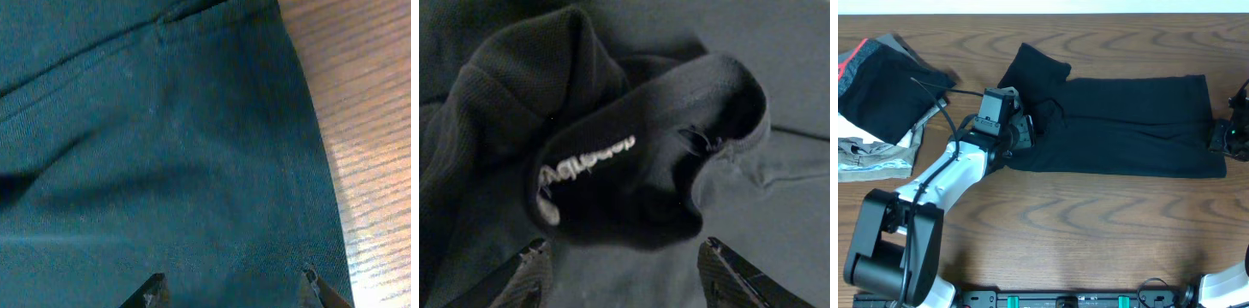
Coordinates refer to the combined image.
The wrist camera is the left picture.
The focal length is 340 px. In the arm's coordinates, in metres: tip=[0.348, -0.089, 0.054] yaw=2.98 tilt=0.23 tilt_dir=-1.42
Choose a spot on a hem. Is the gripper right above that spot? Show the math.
Hem: pixel (331, 220)
Where the gripper would land: (242, 220)
Gap right in the image ≈ 0.041 m
Gap up in the image ≈ 0.001 m
Image right, in the arm's axes = (cos(yaw), sin(yaw)) = (cos(2.98), sin(2.98)) = (-0.987, 0.161)
Image up, in the arm's axes = (-sin(yaw), cos(yaw)) = (-0.161, -0.987)
Move = gap right · image right + gap up · image up = 0.041 · (-0.987, 0.161) + 0.001 · (-0.161, -0.987) = (-0.041, 0.006) m
New position = tip + move = (0.348, -0.089) + (-0.041, 0.006) = (0.307, -0.083) m
Length of the move = √((-0.041)² + 0.006²) = 0.041 m
Lined up (within 0.02 m)? 0.041 ≥ 0.02, so no
